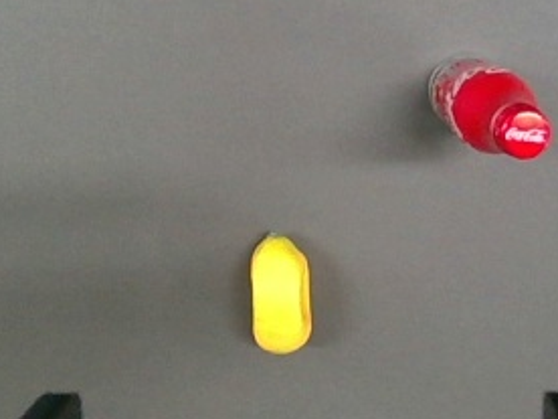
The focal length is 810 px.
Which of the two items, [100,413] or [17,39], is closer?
[17,39]

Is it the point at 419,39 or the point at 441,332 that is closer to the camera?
the point at 419,39

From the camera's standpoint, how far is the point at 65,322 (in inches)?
25.61

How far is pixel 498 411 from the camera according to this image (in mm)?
659

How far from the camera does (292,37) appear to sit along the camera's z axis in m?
0.58

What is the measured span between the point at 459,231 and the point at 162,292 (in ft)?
0.77

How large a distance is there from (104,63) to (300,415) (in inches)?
12.41

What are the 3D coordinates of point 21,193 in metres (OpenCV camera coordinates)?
(-0.191, -0.013, 0.621)

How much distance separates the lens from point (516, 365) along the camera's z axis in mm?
645

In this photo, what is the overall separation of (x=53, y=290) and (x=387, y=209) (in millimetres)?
262

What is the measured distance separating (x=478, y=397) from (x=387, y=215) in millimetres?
173

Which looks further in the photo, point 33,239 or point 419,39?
point 33,239

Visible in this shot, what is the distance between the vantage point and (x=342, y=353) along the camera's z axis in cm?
64.6

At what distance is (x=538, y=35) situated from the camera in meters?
0.57

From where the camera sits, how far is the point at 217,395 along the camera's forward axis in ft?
2.17

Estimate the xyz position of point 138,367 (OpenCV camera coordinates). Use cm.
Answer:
(-10.9, 12.3, 65.9)

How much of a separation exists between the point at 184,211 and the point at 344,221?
0.12 metres

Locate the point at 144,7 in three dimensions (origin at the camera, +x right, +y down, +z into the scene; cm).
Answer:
(-9.7, -14.6, 58.0)

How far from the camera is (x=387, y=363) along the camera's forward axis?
647 millimetres

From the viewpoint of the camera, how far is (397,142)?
1.958ft

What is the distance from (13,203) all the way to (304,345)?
9.65 inches
